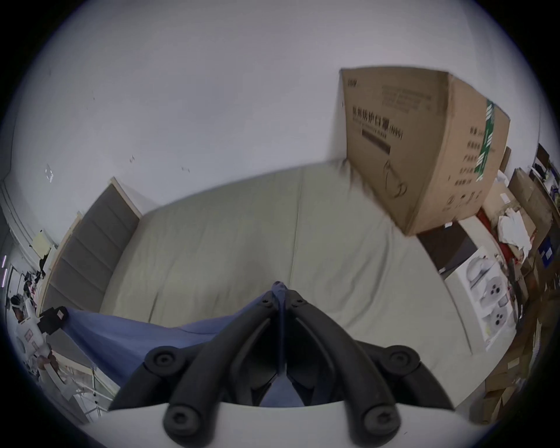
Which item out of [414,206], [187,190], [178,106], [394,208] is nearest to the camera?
[414,206]

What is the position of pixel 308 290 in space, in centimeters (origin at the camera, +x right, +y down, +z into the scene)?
(7.7, 17.8, 41.9)

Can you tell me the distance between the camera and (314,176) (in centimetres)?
78.6

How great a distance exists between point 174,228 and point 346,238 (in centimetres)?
79.2

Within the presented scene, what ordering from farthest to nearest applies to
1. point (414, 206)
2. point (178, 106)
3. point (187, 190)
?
1. point (187, 190)
2. point (178, 106)
3. point (414, 206)

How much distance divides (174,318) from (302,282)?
0.438 metres

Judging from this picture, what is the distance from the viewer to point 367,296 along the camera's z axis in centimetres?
36.8

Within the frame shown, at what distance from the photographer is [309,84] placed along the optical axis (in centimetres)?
58.5

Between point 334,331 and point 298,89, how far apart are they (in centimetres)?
87.0

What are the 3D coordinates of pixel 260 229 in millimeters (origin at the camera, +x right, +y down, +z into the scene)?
(-71, 18, 612)

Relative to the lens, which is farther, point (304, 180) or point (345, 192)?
point (304, 180)

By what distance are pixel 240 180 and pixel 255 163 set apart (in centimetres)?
13.3

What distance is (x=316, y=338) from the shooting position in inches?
2.37

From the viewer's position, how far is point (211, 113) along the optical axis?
0.643 metres

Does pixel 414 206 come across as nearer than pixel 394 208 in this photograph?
Yes

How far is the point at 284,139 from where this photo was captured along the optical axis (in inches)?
31.04

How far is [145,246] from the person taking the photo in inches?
27.93

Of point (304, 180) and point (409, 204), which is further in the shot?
point (304, 180)

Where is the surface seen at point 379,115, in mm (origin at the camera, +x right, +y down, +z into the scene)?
(349, -384, 432)

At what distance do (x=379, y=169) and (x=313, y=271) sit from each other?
466 mm

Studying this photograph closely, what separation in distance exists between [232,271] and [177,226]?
467mm

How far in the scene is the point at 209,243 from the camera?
61.6 cm

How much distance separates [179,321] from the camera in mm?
407
